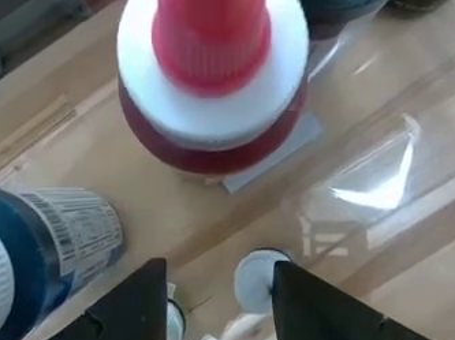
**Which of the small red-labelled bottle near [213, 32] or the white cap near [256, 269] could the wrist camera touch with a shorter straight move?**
The small red-labelled bottle

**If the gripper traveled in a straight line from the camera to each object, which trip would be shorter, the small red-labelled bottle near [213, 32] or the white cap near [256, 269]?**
The small red-labelled bottle

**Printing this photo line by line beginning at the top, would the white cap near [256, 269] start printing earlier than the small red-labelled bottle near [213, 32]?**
No

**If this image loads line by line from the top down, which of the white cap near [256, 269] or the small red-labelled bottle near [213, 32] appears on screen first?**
The small red-labelled bottle

